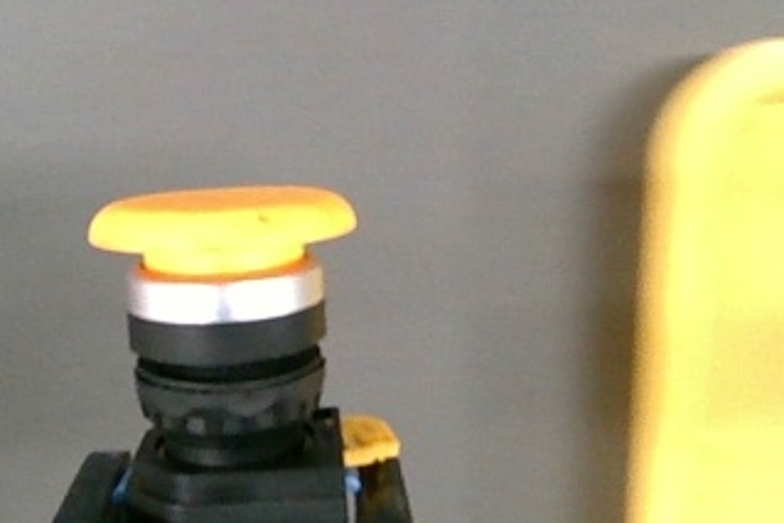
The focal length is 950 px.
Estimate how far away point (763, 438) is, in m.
0.34
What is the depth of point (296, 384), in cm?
13.7
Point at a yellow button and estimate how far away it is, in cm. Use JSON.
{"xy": [232, 232], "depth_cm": 12.9}
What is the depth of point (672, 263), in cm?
30.0
